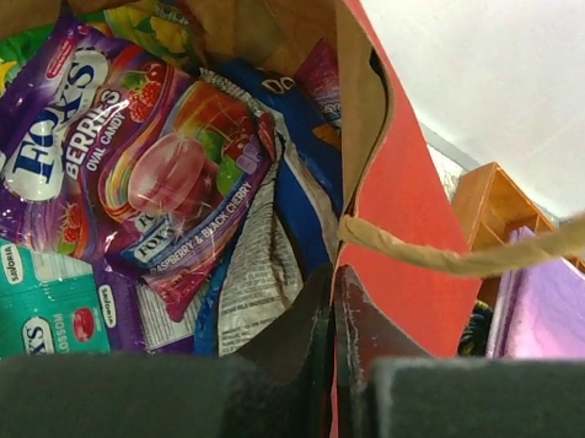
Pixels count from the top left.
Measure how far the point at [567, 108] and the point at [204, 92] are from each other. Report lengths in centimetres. 41.4
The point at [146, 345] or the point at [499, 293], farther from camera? point at [499, 293]
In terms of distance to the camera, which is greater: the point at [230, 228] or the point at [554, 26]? point at [554, 26]
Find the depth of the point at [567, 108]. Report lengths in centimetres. 49.5
